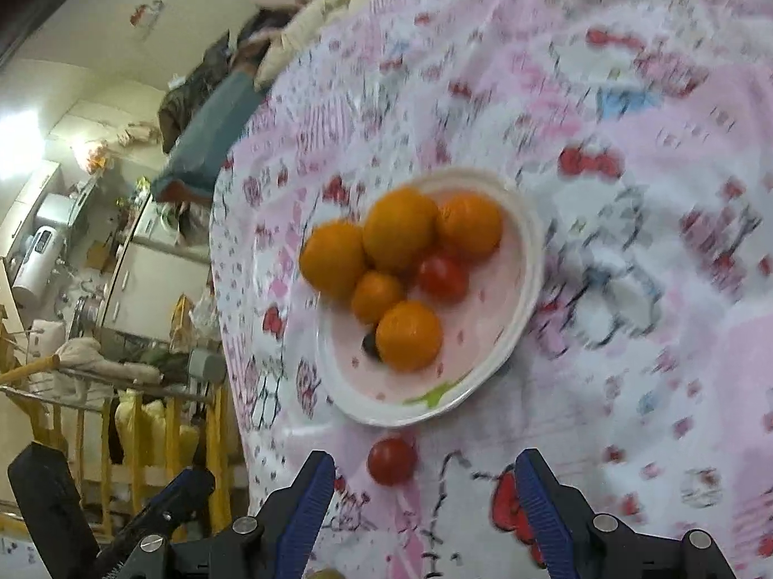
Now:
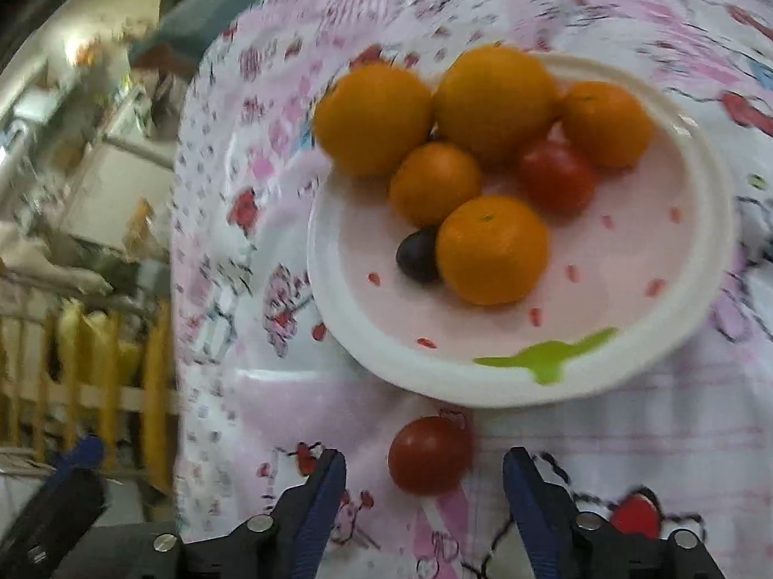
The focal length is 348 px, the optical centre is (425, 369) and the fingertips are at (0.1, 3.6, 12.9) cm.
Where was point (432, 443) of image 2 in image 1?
[388, 454]
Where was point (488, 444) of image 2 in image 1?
[423, 450]
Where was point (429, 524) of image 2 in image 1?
[400, 507]
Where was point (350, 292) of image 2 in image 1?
[340, 372]
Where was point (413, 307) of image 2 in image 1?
[377, 375]
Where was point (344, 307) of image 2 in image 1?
[338, 382]
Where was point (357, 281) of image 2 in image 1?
[344, 364]
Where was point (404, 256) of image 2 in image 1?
[367, 346]
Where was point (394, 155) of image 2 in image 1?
[350, 284]
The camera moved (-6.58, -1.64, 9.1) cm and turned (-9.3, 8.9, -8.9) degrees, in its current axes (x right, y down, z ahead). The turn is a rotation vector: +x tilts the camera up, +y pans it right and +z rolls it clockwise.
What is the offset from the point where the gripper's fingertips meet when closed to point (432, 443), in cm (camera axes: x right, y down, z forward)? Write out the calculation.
Match in image 1: (388, 454)
Lens distortion: small
With the camera's turn undone = (388, 454) rotated by (9.3, -8.9, 8.9) degrees = (325, 387)
Parallax in x = 325 - 432 = -107 px
Pixels from centre = 325 - 425 = -100 px
Depth = (focal length · move right - pixels from centre · move ahead) / parallax = (348 · (-6.58) - (-100) · 9.1) / (-107) = (-2289.84 - (-910)) / (-107) = -1379.84 / (-107) = 12.9 cm
Right of the camera = (x - centre x) · depth / focal length = (432 - 425) · 12.9 / 348 = 0.3 cm
Down from the camera = (y - centre y) · depth / focal length = (443 - 369) · 12.9 / 348 = 2.7 cm
Offset = (right, down, depth) - fingertips = (0.3, 2.7, 12.9) - (0.1, 3.6, 12.9) = (0.2, -0.9, 0.0) cm
Is that point where the fingertips would close? yes
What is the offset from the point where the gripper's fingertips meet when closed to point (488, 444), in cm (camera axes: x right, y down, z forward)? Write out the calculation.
Match in image 1: (423, 450)
Lens distortion: small
With the camera's turn undone = (423, 450) rotated by (9.3, -8.9, 8.9) degrees = (361, 388)
Parallax in x = 361 - 488 = -127 px
Pixels from centre = 361 - 425 = -64 px
Depth = (focal length · move right - pixels from centre · move ahead) / parallax = (348 · (-6.58) - (-64) · 9.1) / (-127) = (-2289.84 - (-582.4)) / (-127) = -1707.44 / (-127) = 13.4 cm
Right of the camera = (x - centre x) · depth / focal length = (488 - 425) · 13.4 / 348 = 2.4 cm
Down from the camera = (y - centre y) · depth / focal length = (444 - 369) · 13.4 / 348 = 2.9 cm
Offset = (right, down, depth) - fingertips = (2.4, 2.9, 13.4) - (0.1, 3.6, 12.9) = (2.3, -0.7, 0.5) cm
Is that point where the fingertips would close? maybe
